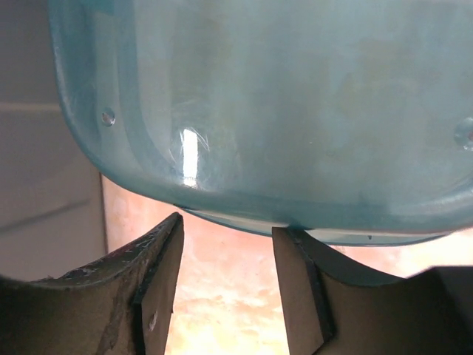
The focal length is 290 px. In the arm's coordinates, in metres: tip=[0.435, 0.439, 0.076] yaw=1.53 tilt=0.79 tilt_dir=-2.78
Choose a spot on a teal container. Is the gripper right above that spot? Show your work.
Teal container: pixel (256, 115)
Spot straight below the gripper: (255, 200)
Error right in the image ≈ 0.001 m
Error up in the image ≈ 0.055 m
Image right, in the arm's axes = (cos(yaw), sin(yaw)) = (cos(1.53), sin(1.53)) = (0.041, 0.999)
Image up, in the arm's axes = (-sin(yaw), cos(yaw)) = (-0.999, 0.041)
Move = error right × image right + error up × image up = 0.001 × (0.041, 0.999) + 0.055 × (-0.999, 0.041) = (-0.055, 0.003) m
New position = tip + move = (0.435, 0.439) + (-0.055, 0.003) = (0.380, 0.442) m
Distance to move = √((-0.055)² + 0.003²) = 0.055 m
Lined up (within 0.02 m)? 0.055 ≥ 0.02, so no
